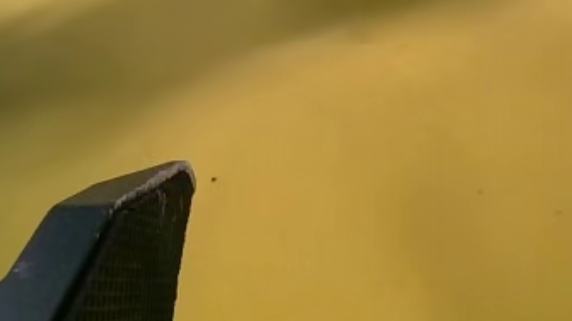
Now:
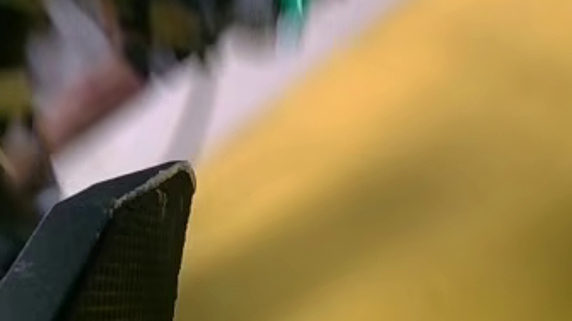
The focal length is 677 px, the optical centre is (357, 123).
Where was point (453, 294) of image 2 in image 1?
[372, 35]
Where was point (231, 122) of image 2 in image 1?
out of view
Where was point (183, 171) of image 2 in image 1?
on the gripper
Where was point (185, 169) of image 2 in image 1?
on the gripper
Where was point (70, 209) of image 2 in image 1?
on the gripper
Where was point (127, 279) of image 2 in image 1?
on the gripper
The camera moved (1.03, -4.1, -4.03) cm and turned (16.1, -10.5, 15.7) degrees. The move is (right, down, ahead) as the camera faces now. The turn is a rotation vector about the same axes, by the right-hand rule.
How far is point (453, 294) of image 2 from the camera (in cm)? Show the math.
Match in image 1: (372, 35)
Lens distortion: small
With the camera's turn undone = (372, 35) rotated by (-16.1, 10.5, -15.7) degrees = (499, 207)
Shift in y = 207 - 294 = -87 px
Pixels from centre = 207 - 123 = 84 px
Depth = (focal length * move down - pixels from centre * move ahead) / shift = (677 * (-4.1) - 84 * (-4.03)) / (-87) = (-2775.7 - (-338.52)) / (-87) = -2437.18 / (-87) = 28.0 cm
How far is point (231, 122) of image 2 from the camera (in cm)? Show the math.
Match in image 1: out of view, so can't triangulate
Estimated depth ≈ 52.1 cm
